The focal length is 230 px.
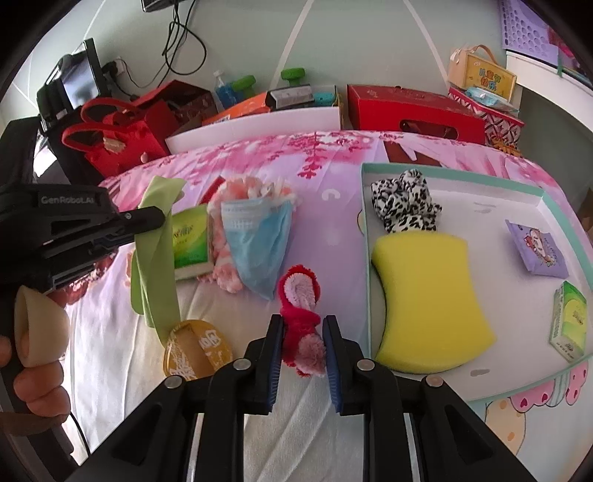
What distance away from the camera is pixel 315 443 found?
0.104 meters

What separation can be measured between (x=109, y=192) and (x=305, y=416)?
21.75 inches

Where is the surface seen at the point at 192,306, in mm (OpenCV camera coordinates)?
(-91, 38, 173)

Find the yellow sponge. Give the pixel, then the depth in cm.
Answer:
(430, 300), 11.8 cm

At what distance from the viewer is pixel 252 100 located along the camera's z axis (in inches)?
14.47

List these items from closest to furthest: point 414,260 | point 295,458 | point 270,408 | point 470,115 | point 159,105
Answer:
point 270,408
point 295,458
point 414,260
point 470,115
point 159,105

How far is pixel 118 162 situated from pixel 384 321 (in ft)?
2.358

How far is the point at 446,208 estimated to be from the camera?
0.203 m

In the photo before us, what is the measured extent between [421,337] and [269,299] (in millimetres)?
109

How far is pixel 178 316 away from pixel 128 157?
1.863 ft

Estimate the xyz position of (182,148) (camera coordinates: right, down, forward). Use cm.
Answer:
(-27.6, -26.6, 43.5)

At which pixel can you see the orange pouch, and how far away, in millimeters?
(198, 352), 129 millimeters

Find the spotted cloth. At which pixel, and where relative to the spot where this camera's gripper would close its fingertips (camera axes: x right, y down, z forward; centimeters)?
(404, 204), offset (8.4, -8.3, 3.9)

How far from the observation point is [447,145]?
0.297 m

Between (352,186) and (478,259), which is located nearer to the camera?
(478,259)

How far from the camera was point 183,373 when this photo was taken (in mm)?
120

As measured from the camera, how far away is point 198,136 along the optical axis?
41.2cm

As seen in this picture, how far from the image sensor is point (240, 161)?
0.322 metres

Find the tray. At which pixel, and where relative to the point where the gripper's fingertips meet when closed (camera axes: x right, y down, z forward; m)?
(456, 174), offset (0.180, -0.137, 0.076)

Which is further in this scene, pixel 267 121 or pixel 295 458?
pixel 267 121

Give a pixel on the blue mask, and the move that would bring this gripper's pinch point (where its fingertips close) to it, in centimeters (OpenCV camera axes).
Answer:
(259, 245), offset (-2.9, -4.8, 2.5)

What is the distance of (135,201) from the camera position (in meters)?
0.314
